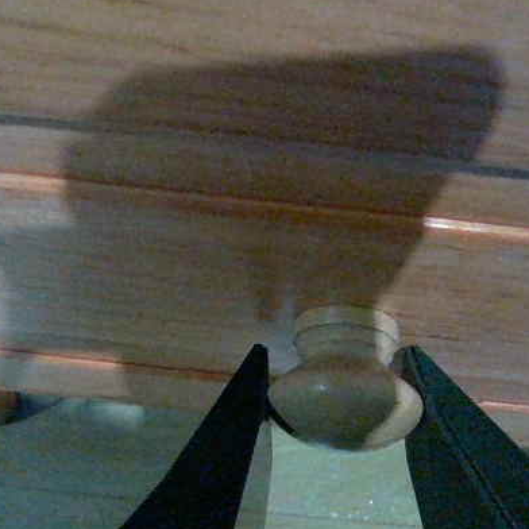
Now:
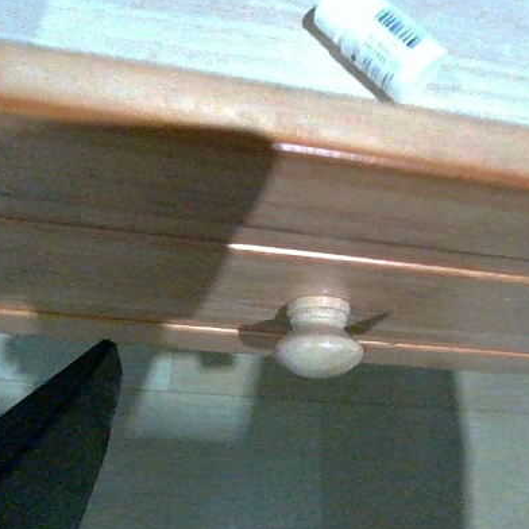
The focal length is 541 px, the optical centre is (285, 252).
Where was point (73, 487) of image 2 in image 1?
on the gripper
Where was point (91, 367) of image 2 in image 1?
on the gripper
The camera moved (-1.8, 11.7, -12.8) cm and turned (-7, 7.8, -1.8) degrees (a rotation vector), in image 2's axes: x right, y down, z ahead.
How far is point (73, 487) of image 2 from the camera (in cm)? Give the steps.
Same point in image 1: it moves with the camera, so can't triangulate
Depth ≈ 8.4 cm
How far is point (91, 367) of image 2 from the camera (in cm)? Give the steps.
Same point in image 1: it moves with the camera, so can't triangulate
Depth ≈ 8.9 cm
